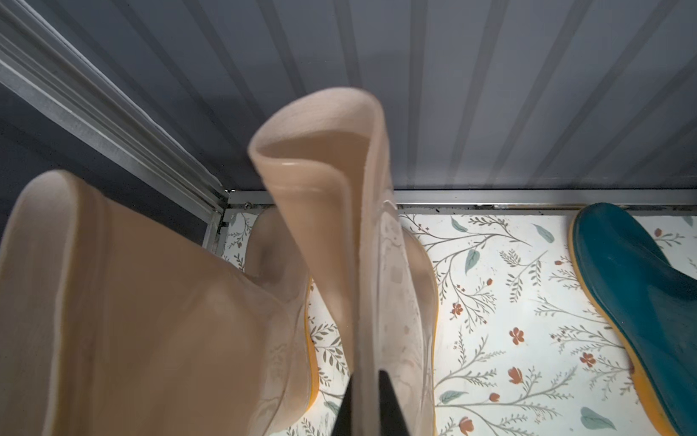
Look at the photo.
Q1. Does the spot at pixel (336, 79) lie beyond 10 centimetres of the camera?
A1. Yep

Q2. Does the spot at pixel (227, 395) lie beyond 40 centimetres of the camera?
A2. Nope

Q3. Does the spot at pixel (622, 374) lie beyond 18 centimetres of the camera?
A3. Yep

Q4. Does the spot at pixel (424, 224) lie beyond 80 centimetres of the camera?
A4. Nope

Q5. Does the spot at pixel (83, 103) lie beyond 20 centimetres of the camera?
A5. Yep

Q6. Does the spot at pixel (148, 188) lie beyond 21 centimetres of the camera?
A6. Yep

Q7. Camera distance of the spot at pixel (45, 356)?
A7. 11.3 centimetres

